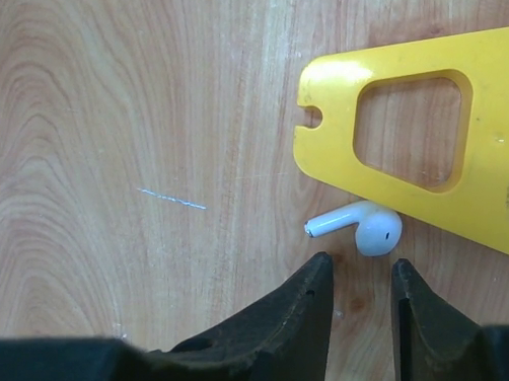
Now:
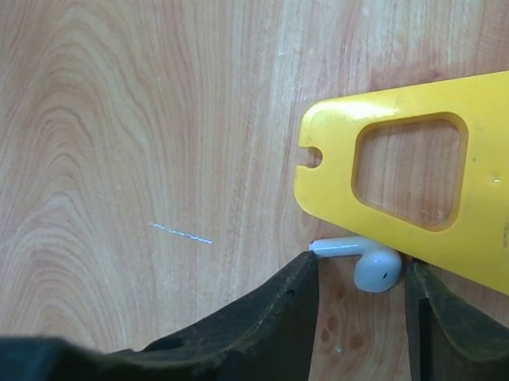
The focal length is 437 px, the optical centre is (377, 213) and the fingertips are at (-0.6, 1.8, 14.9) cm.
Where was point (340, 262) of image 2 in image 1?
[340, 230]
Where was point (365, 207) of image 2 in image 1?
[366, 168]
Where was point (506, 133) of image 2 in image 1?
out of view
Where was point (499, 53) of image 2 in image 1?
[501, 7]
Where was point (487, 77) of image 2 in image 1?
[491, 33]
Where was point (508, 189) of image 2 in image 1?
out of view
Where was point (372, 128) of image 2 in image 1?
[372, 86]
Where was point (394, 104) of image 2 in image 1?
[397, 62]
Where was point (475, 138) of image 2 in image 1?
[479, 97]
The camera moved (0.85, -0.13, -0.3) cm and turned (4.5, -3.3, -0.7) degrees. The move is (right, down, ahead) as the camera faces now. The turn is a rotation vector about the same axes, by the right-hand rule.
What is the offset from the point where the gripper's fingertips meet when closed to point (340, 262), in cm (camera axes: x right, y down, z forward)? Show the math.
Match in image 1: (340, 230)
Lens distortion: small
Corrected for the turn = (340, 230) rotated by (-4.5, 3.3, 0.7) degrees = (365, 264)
Disparity in x = 365 - 340 = 25 px
Pixels from centre = 365 - 377 = -12 px
Depth = (focal length * move right - pixels from centre * move ahead) / disparity = (437 * 0.85 - (-12) * (-0.3)) / 25 = (371.45 - 3.6) / 25 = 367.85 / 25 = 14.7 cm
Right of the camera = (x - centre x) * depth / focal length = (340 - 377) * 14.7 / 437 = -1.2 cm
Down from the camera = (y - centre y) * depth / focal length = (262 - 213) * 14.7 / 437 = 1.6 cm
From the fingertips = (right, down, depth) - fingertips = (-1.2, 1.6, 14.7) - (-0.6, 1.8, 14.9) = (-0.6, -0.2, -0.2) cm
Is that point where the fingertips would close? yes
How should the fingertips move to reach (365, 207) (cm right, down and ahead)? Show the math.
Match in image 1: (366, 168)
Lens distortion: small
Corrected for the turn = (366, 168) rotated by (-4.5, 3.3, 0.7) degrees = (392, 203)
Disparity in x = 392 - 365 = 27 px
Pixels from centre = 392 - 377 = 15 px
Depth = (focal length * move right - pixels from centre * move ahead) / disparity = (437 * 0.85 - 15 * (-0.3)) / 27 = (371.45 - (-4.5)) / 27 = 375.95 / 27 = 13.9 cm
Right of the camera = (x - centre x) * depth / focal length = (365 - 377) * 13.9 / 437 = -0.4 cm
Down from the camera = (y - centre y) * depth / focal length = (207 - 213) * 13.9 / 437 = -0.2 cm
From the fingertips = (right, down, depth) - fingertips = (-0.4, -0.2, 13.9) - (-0.6, 1.8, 14.9) = (0.2, -2.0, -1.0) cm
Is that point where the fingertips would close? no
